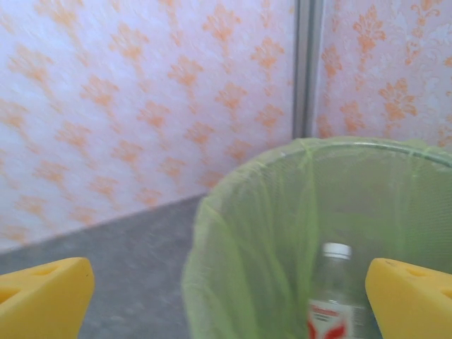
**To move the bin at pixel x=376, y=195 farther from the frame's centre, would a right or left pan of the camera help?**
left

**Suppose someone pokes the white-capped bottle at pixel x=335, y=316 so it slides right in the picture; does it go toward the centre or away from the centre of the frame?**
away from the centre

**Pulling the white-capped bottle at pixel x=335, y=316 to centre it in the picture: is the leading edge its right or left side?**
left

